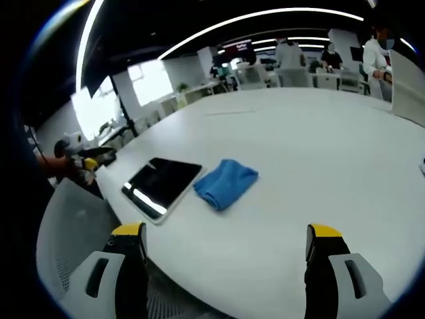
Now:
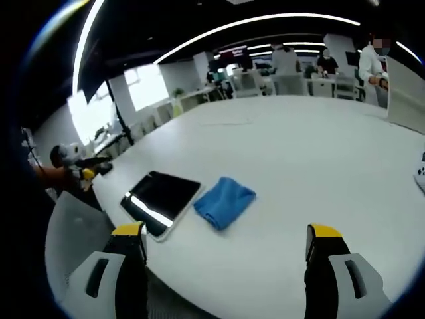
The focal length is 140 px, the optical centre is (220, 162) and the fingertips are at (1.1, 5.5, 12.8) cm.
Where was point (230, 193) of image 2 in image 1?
[232, 173]
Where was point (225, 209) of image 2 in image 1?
[226, 188]
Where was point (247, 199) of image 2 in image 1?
[249, 179]
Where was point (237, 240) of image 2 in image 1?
[238, 222]
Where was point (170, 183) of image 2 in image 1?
[172, 168]
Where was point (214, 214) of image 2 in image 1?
[214, 194]
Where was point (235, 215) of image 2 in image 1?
[237, 195]
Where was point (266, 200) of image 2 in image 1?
[268, 181]
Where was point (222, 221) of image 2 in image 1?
[223, 201]
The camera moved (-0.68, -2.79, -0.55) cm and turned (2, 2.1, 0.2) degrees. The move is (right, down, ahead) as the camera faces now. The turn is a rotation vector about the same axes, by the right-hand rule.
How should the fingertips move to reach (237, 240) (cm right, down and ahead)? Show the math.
In image 1: (238, 222)
Lens distortion: too large to triangulate
Depth ~ 18.7 cm
Right of the camera ~ 2.6 cm
Down from the camera ~ 11.8 cm
From the fingertips = (right, down, depth) - fingertips = (2.6, 11.8, 18.7) - (1.1, 5.5, 12.8) = (1.5, 6.3, 5.9) cm
Between the fingers? no
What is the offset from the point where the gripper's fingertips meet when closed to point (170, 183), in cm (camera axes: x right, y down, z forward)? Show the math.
In image 1: (172, 168)
Lens distortion: too large to triangulate
Depth ~ 34.1 cm
Right of the camera ~ -12.6 cm
Down from the camera ~ 5.4 cm
From the fingertips = (right, down, depth) - fingertips = (-12.6, 5.4, 34.1) - (1.1, 5.5, 12.8) = (-13.7, -0.1, 21.3) cm
Between the fingers? no
